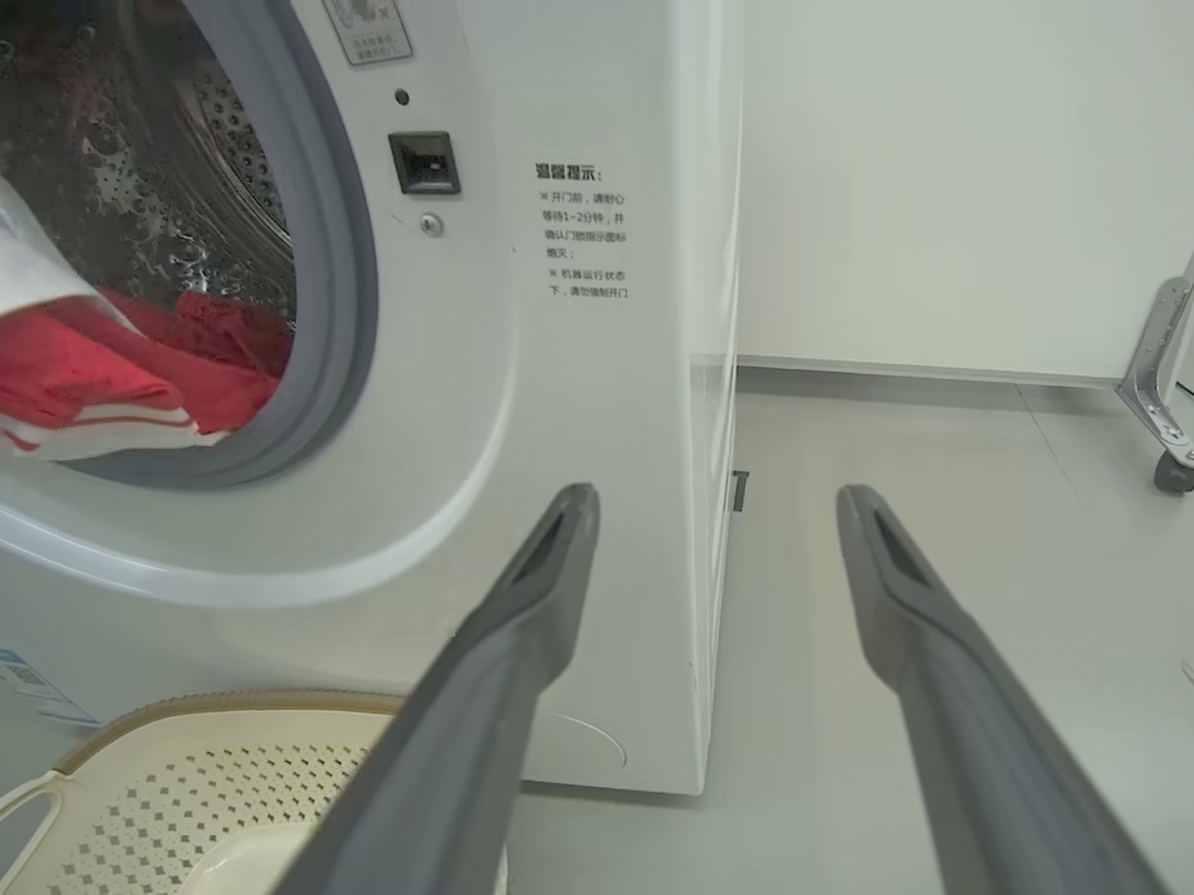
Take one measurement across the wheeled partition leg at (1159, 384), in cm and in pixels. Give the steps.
Actual size ≈ 23.4 cm
Edge pixels: (1151, 311), (1171, 492)
Size in pixels = √((1171 - 1151)² + (492 - 311)²) = 182 px
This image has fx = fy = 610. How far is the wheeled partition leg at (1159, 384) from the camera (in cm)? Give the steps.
Distance = focal length × actual size / size in pixels = 610 × 23.4 / 182 = 78.4 cm
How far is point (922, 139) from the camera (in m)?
0.683
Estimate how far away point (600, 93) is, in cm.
17.5
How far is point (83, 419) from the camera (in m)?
0.254
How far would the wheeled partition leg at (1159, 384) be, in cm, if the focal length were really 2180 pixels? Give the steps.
Distance = focal length × actual size / size in pixels = 2180 × 23.4 / 182 = 280.3 cm
